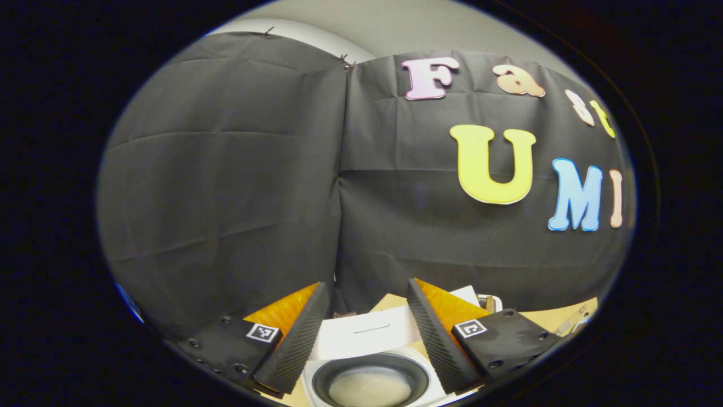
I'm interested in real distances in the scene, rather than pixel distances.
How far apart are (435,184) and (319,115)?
0.592 m

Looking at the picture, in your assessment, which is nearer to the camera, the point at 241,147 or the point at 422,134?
the point at 241,147

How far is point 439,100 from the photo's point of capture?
0.557 meters

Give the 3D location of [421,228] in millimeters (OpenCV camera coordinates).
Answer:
(214, 92, 625)

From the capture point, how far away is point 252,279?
0.517m

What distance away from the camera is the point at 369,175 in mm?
739

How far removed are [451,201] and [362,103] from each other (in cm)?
66.6

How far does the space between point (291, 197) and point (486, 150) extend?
0.726 m

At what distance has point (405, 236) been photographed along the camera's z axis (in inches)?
25.83

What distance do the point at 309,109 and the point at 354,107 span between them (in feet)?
0.808

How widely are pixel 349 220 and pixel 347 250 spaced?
0.158 meters

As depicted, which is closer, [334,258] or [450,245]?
[450,245]

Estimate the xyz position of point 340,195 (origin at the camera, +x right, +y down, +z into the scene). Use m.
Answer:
(-0.101, -0.052, 0.829)

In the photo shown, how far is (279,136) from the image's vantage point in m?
0.571

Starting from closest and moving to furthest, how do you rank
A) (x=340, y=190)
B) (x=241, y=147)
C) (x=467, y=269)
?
(x=241, y=147)
(x=467, y=269)
(x=340, y=190)

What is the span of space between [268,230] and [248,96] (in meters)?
0.560

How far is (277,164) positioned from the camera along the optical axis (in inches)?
22.99

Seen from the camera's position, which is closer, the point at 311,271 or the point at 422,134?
the point at 422,134

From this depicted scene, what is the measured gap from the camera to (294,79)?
1.829ft

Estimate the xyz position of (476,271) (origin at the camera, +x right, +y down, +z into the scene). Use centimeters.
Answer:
(41.9, 27.1, 52.4)

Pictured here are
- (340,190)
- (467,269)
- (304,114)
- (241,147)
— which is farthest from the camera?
(340,190)

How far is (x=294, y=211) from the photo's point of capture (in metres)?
0.658

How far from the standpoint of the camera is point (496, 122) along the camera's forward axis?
17.40 inches
